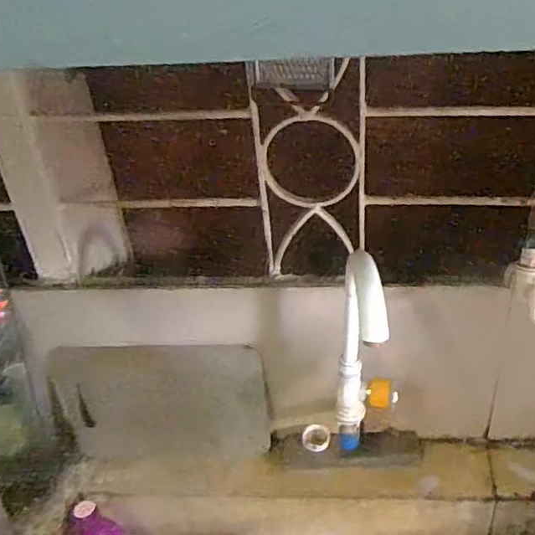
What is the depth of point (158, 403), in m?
0.828
